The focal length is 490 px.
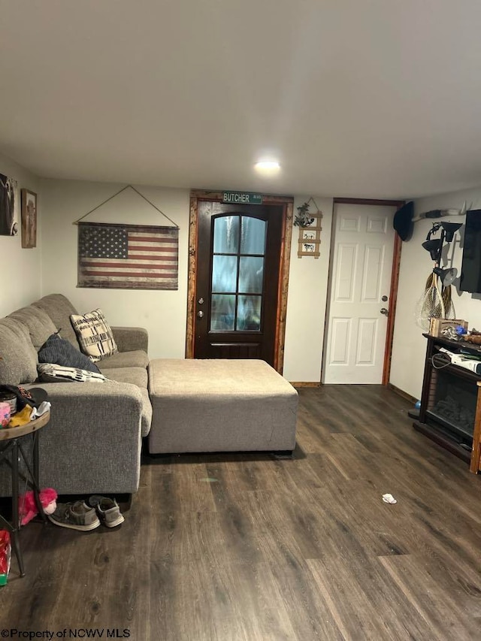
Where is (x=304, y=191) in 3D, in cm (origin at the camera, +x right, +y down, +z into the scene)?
(64, -129, 486)

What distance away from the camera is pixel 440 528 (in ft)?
8.80

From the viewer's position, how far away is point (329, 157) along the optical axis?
10.3 feet

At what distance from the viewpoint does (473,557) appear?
2.44 meters

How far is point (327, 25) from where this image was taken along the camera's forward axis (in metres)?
1.34

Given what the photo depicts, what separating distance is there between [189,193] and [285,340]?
1891mm

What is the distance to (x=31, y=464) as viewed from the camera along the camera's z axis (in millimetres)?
2574

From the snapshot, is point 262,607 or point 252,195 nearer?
point 262,607

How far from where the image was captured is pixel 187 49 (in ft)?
5.12

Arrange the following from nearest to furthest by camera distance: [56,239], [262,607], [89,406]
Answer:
[262,607]
[89,406]
[56,239]

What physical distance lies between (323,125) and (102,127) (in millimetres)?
1179

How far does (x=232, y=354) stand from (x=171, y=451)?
2.02 m

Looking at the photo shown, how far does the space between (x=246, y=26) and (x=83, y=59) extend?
65cm

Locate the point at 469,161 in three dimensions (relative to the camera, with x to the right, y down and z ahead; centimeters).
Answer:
(147, -102, 312)

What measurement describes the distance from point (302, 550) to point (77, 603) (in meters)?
1.07

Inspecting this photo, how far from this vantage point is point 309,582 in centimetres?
219

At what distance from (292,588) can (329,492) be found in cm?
96

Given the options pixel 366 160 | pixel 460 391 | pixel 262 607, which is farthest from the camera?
pixel 460 391

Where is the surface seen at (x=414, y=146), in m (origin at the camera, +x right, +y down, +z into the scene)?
(0.98, -0.98, 2.74)

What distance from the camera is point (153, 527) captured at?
8.38ft

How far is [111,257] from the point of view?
4.97 meters

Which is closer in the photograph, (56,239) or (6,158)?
(6,158)

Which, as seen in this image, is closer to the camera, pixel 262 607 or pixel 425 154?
pixel 262 607
